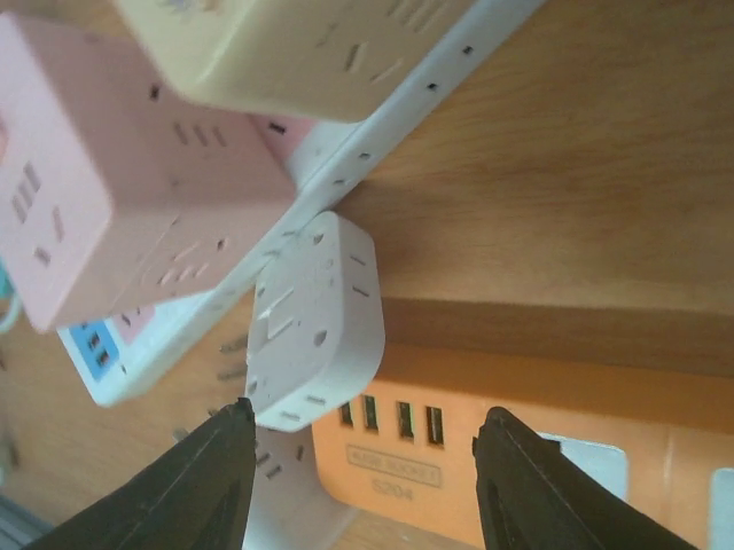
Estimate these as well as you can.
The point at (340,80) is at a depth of 3.9 in.
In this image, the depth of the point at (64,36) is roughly 4.1 in.
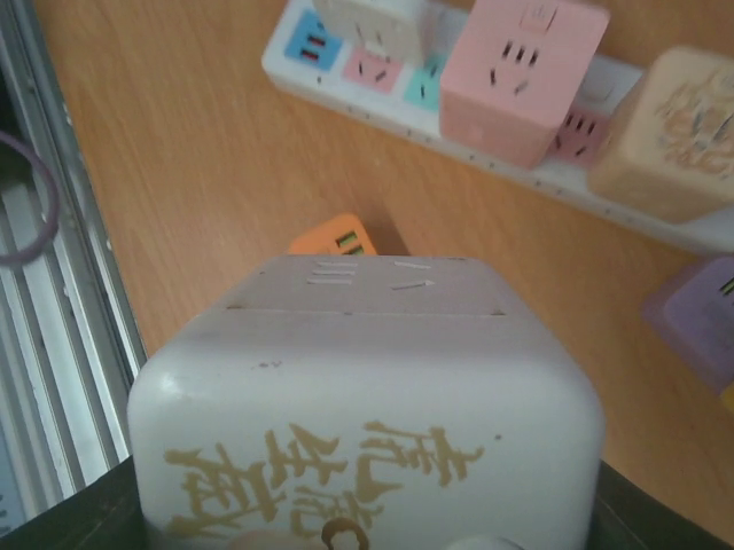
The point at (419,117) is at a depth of 10.5 in.
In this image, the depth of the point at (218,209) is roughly 12.4 in.
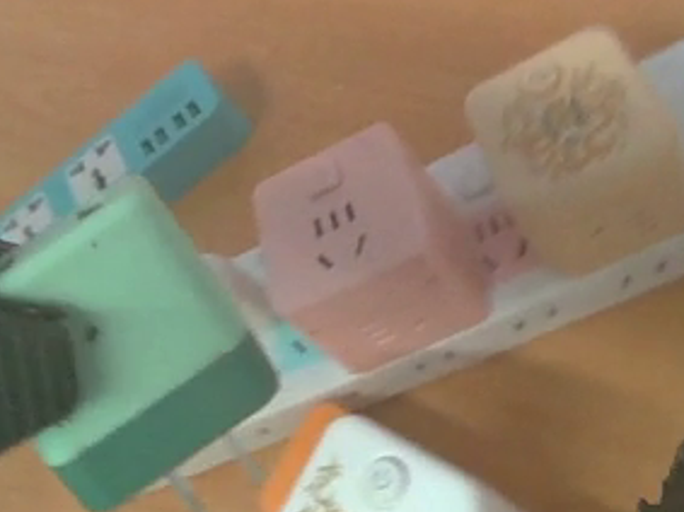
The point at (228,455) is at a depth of 16.0 in.
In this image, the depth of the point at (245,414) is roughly 6.5 in.
